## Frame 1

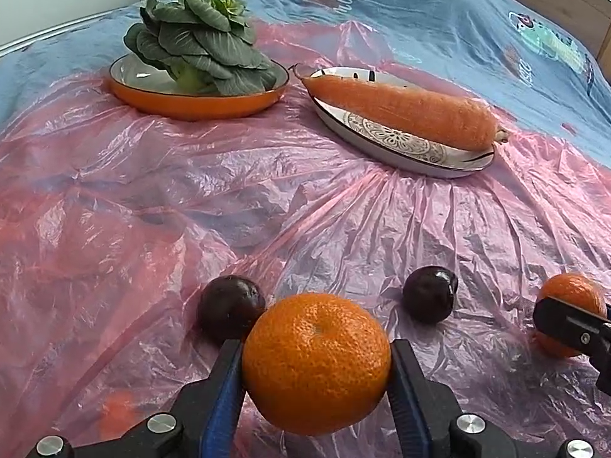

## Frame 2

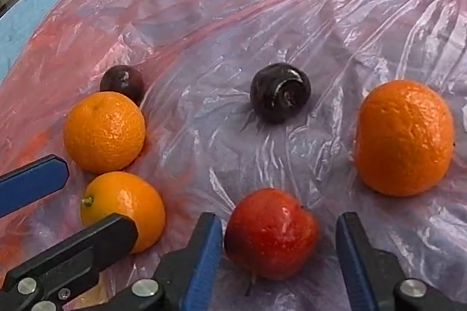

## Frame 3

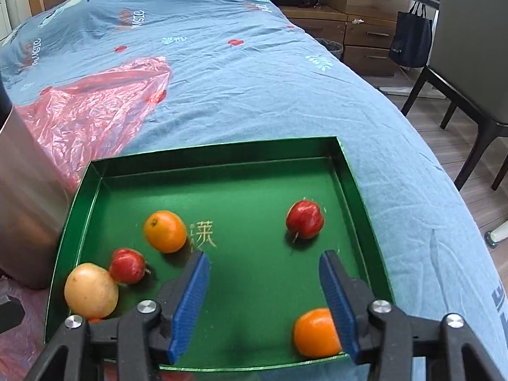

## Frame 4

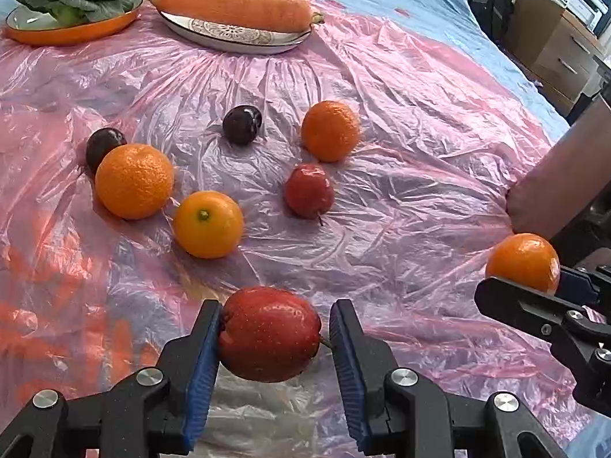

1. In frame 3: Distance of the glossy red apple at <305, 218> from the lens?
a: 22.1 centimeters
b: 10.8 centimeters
a
